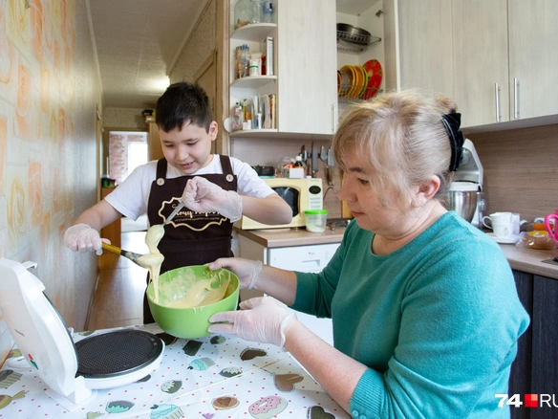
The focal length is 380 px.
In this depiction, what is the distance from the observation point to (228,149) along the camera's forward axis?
8.50 ft

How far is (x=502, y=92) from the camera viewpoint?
1.96m

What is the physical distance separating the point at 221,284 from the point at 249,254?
118 cm

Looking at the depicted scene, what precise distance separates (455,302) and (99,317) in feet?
10.6

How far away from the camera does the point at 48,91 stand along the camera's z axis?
125cm

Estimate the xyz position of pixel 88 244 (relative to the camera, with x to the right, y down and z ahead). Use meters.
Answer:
(-0.55, 0.10, 1.07)

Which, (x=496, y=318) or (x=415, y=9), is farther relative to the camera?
(x=415, y=9)

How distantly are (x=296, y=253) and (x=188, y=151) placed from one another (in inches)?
38.1

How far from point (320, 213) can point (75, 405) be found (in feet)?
5.84

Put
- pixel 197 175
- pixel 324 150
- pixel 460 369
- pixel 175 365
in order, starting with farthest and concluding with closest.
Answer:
1. pixel 324 150
2. pixel 197 175
3. pixel 175 365
4. pixel 460 369

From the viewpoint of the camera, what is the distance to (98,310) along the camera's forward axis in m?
3.34

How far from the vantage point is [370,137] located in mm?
754

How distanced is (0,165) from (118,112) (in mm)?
8004

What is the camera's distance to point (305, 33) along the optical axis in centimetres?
240

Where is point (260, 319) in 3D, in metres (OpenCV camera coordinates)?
(-0.04, 0.25, 0.85)

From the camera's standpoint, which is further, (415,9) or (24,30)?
(415,9)

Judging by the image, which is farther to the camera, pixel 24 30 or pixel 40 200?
pixel 40 200

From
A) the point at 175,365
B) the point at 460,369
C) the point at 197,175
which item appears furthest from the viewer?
the point at 197,175

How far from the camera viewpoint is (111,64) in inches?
191

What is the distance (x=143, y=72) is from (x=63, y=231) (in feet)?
14.3

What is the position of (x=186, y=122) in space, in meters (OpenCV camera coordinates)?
(-0.32, -0.30, 1.31)

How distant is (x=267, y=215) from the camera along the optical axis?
4.73 feet

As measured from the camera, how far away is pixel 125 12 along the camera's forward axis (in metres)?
3.33
